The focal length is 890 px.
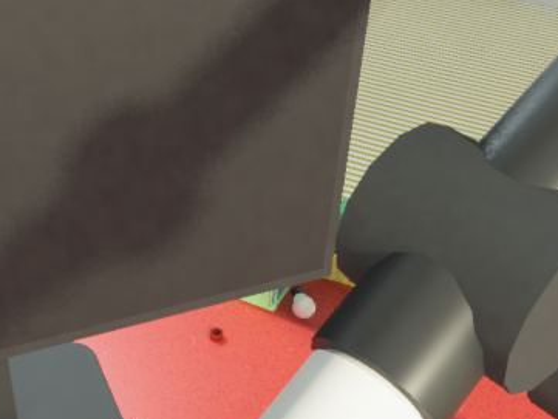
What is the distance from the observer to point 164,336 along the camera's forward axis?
82.2 cm

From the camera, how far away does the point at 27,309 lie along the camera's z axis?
2.089 ft

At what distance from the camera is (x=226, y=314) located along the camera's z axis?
85.2 centimetres

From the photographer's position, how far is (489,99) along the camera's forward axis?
2.538 metres

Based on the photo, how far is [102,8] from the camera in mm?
532

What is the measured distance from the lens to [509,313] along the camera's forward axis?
0.311 metres

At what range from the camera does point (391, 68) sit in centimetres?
265.2
